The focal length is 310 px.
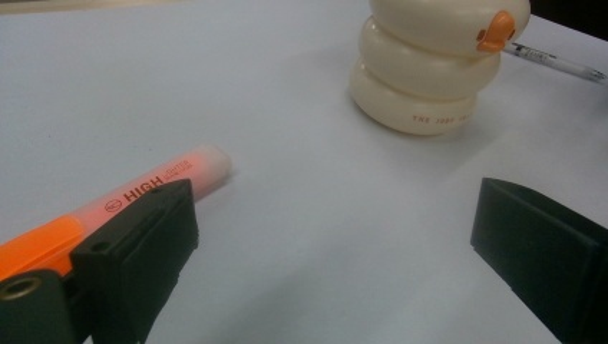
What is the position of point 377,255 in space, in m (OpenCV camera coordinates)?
(0.039, 0.044, 0.163)

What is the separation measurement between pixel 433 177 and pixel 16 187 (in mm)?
246

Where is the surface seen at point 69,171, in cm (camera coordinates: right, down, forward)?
(-13.4, 0.0, 17.7)

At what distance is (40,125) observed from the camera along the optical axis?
7.82 inches

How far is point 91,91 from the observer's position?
229 millimetres

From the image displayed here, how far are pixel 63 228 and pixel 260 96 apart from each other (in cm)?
15.9

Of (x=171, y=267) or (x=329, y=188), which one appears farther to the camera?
(x=329, y=188)

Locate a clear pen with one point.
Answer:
(552, 60)

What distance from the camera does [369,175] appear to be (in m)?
0.203

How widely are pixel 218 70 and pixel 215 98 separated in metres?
0.041

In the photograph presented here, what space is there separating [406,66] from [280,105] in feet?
0.319

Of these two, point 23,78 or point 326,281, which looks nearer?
point 326,281

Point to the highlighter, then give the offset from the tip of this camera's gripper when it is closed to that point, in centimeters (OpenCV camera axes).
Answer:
(131, 189), offset (-9.7, 0.3, 4.3)

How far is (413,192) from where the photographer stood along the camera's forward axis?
0.197 meters

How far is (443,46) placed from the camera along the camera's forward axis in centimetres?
18.3

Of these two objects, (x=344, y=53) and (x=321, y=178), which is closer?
(x=321, y=178)

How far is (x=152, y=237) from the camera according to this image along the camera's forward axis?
6.6cm

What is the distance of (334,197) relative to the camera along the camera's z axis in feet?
0.613

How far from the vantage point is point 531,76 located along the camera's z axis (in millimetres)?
338
